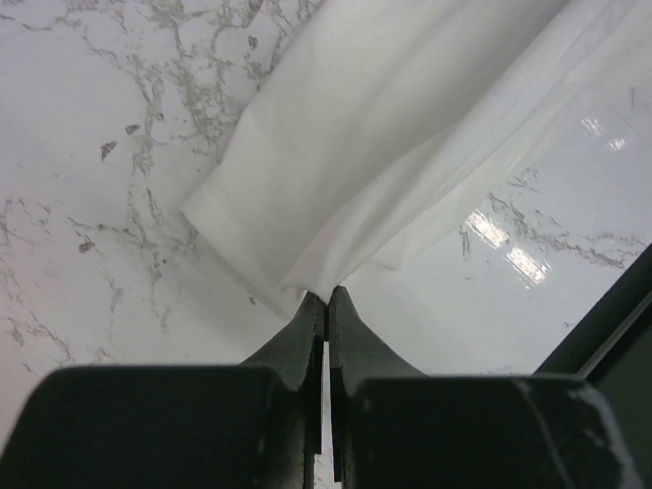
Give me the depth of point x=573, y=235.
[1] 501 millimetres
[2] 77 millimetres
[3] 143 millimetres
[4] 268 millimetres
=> 4
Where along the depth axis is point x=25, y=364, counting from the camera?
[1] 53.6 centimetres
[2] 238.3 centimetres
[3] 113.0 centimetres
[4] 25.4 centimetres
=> 4
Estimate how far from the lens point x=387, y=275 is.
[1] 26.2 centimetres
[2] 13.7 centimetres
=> 1
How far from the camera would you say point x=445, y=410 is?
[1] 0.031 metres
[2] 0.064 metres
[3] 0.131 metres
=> 1
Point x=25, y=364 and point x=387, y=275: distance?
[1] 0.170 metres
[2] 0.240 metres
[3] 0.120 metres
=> 2
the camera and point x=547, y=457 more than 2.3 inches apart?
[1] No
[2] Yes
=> 1
